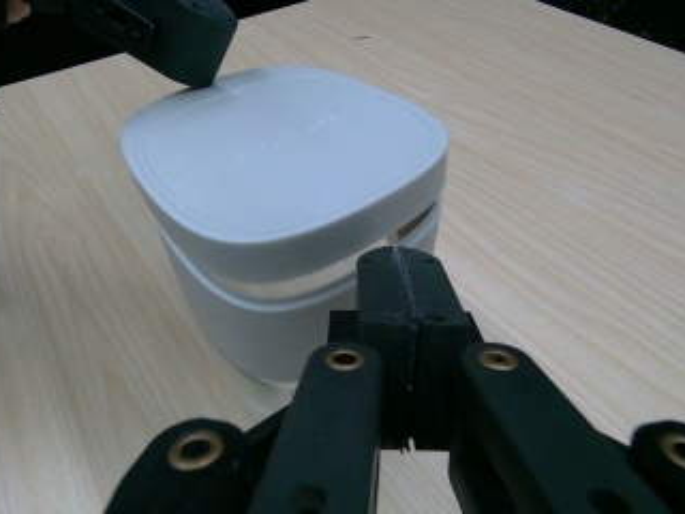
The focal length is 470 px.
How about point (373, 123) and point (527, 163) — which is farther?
point (527, 163)

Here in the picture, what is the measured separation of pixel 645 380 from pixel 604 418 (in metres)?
0.030

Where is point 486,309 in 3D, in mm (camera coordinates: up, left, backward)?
(-26, -72, -228)

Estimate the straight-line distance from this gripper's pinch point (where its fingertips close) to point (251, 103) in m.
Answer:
0.069

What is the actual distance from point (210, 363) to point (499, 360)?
0.163 m

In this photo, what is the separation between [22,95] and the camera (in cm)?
37.1

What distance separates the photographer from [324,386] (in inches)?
2.63

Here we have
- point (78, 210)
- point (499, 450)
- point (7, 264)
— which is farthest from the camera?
point (78, 210)

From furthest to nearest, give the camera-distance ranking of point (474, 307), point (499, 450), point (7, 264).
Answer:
point (7, 264) > point (474, 307) > point (499, 450)

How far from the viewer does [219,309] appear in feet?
0.382

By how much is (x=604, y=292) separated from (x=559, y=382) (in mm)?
63

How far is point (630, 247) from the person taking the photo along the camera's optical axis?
255mm

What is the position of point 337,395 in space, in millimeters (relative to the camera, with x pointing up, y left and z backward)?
(-19, 1, -65)

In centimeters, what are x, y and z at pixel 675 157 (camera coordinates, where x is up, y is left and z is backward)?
(6.8, -22.9, -31.1)

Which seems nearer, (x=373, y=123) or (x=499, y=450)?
(x=499, y=450)

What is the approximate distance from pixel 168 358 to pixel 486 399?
0.180 meters

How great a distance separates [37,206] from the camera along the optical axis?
0.282 m

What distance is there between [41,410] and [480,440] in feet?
0.647

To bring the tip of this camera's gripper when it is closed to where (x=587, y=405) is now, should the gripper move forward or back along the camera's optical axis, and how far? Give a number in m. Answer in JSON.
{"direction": "forward", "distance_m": 0.082}

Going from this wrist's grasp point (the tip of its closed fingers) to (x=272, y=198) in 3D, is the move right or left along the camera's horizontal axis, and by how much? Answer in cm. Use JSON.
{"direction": "left", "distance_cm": 2.8}

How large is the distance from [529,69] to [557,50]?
0.175ft

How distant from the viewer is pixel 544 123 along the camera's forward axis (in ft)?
1.115

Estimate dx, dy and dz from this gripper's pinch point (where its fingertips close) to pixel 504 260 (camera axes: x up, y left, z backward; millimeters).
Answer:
(5, -76, -137)

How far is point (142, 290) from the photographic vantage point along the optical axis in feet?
0.784

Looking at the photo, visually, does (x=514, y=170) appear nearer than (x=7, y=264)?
No

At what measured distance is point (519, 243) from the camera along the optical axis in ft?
0.847

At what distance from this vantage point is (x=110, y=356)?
8.40 inches
